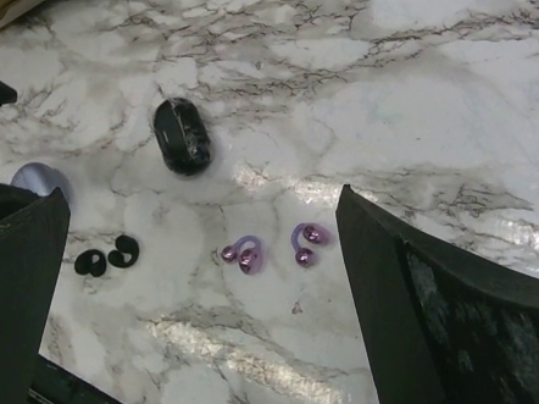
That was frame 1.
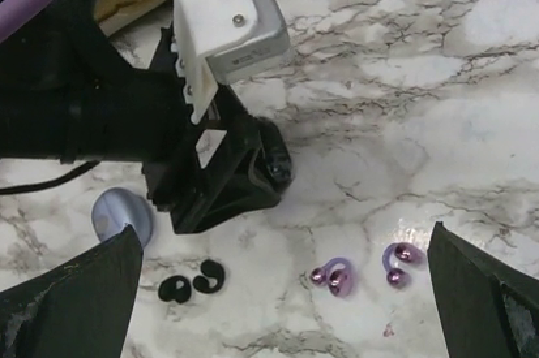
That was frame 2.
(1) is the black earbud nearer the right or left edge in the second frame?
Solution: left
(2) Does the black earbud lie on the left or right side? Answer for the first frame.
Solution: left
